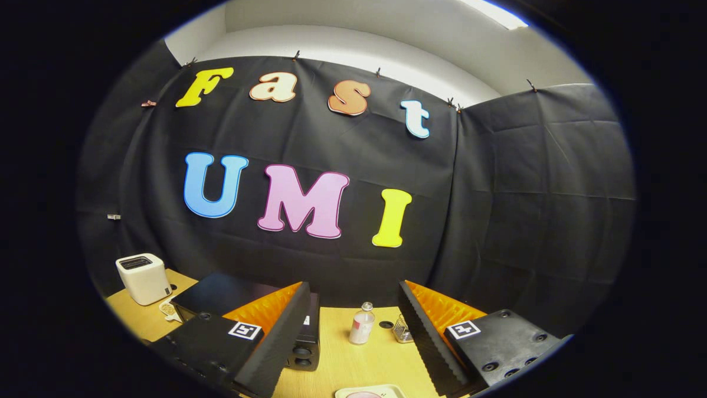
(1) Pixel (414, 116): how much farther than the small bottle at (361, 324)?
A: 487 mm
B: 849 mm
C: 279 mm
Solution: A
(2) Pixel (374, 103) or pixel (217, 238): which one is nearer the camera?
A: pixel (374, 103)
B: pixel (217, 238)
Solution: B
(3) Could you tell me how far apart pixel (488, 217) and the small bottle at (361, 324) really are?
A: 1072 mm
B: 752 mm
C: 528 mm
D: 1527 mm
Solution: B
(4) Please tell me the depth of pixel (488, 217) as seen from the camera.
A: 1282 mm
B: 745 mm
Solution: B
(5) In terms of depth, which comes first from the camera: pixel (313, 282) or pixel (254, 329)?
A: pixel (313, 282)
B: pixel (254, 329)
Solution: B
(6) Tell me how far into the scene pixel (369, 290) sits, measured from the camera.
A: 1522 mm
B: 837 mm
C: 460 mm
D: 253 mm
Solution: B
